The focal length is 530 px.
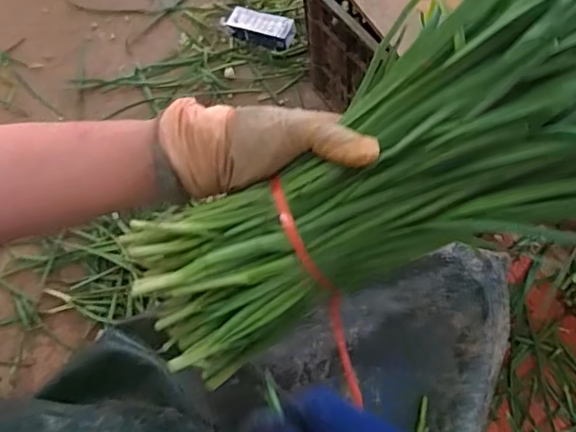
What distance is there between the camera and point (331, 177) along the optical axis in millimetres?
334

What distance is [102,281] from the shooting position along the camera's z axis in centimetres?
93.2

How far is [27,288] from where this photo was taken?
0.947 m

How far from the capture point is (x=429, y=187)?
1.006 feet

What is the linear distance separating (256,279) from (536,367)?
628 millimetres

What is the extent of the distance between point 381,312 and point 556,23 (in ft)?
0.887

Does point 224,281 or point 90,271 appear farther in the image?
point 90,271

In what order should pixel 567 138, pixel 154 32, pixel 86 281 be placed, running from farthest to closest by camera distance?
pixel 154 32, pixel 86 281, pixel 567 138

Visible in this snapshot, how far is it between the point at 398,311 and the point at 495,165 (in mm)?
195

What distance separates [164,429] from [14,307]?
68.6 cm

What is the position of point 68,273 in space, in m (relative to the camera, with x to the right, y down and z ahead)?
(-0.347, 0.087, 0.943)

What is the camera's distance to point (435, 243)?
321mm

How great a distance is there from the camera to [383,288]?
467 mm

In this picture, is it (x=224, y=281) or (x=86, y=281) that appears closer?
(x=224, y=281)

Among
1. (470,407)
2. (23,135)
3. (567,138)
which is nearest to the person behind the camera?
(567,138)

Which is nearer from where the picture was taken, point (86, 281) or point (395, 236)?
point (395, 236)

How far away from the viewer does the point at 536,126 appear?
28.9cm

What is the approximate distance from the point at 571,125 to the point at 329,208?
153mm

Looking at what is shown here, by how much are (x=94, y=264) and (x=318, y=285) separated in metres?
0.683

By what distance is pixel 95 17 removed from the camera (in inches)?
47.22

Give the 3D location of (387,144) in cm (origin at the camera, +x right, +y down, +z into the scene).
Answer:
(6.3, -4.5, 32.4)

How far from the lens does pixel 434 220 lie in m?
0.313

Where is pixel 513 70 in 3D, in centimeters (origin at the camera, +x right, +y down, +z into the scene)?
(13.3, -8.5, 29.0)
